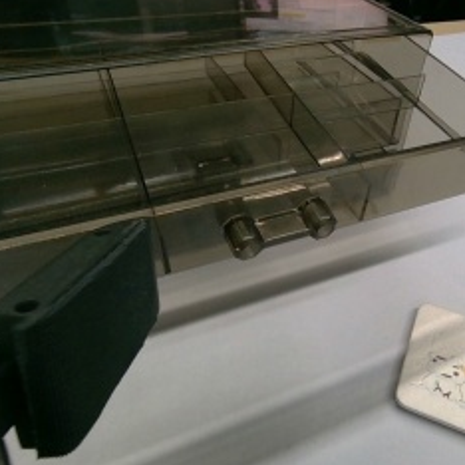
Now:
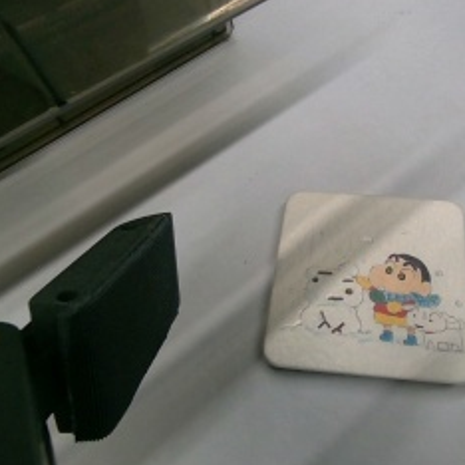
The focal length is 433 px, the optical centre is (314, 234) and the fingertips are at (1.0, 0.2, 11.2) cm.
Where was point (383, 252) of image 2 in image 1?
out of view
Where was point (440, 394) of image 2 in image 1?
out of view
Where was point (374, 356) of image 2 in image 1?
out of view
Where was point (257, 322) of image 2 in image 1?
[391, 376]
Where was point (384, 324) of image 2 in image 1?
out of view
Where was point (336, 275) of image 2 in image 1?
[449, 361]
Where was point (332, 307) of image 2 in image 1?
[444, 380]
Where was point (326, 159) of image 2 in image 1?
[447, 289]
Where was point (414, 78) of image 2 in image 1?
out of view
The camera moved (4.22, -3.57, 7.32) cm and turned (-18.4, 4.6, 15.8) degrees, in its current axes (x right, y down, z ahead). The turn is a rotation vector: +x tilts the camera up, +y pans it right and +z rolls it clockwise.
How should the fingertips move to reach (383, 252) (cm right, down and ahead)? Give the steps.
In image 1: out of view, so can't triangulate
Depth ≈ 13.8 cm
Right of the camera = (x - centre x) × depth / focal length = (383 - 314) × 13.8 / 433 = 2.2 cm
Down from the camera = (y - centre y) × depth / focal length = (252 - 234) × 13.8 / 433 = 0.6 cm
Offset = (right, down, depth) - fingertips = (2.2, 0.6, 13.8) - (1.0, 0.2, 11.2) = (1.2, 0.4, 2.6) cm
Would the fingertips close on that exact spot? no
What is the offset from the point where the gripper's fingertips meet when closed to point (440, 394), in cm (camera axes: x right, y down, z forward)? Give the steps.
In image 1: out of view, so can't triangulate
Depth ≈ 11.8 cm
Right of the camera = (x - centre x) × depth / focal length = (440 - 314) × 11.8 / 433 = 3.4 cm
Down from the camera = (y - centre y) × depth / focal length = (394 - 234) × 11.8 / 433 = 4.4 cm
Offset = (right, down, depth) - fingertips = (3.4, 4.4, 11.8) - (1.0, 0.2, 11.2) = (2.4, 4.2, 0.6) cm
Would the fingertips close on that exact spot? no
